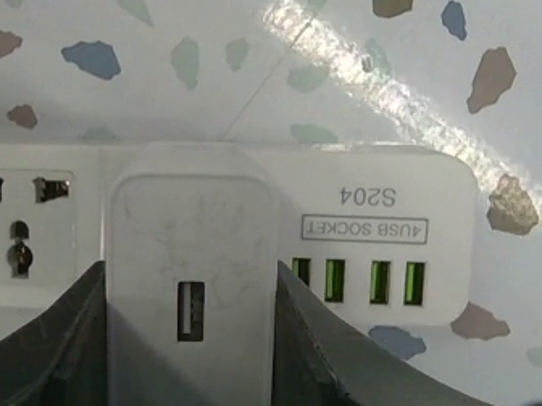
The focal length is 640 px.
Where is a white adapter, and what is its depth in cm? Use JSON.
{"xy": [192, 207], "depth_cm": 11.3}
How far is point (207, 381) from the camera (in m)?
0.118
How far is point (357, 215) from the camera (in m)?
0.163
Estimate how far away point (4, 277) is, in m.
0.187
